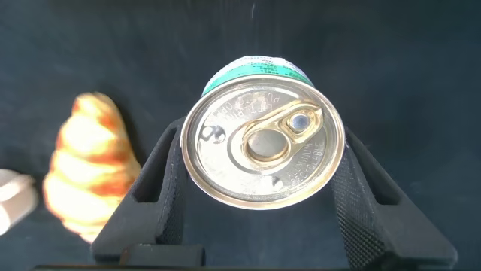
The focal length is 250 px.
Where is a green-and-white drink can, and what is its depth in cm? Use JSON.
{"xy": [263, 147], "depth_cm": 11.0}
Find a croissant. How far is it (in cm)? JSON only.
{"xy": [89, 173], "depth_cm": 18.9}
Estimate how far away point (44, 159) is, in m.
0.230
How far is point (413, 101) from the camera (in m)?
0.183
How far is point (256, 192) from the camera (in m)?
0.117
